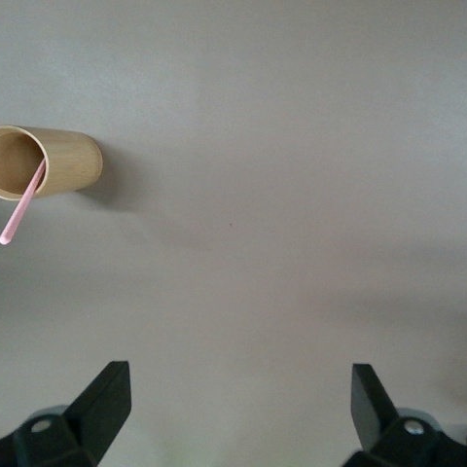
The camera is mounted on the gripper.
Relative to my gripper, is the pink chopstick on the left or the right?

Left

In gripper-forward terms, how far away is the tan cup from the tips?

0.29m

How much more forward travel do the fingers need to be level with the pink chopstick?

0.18m

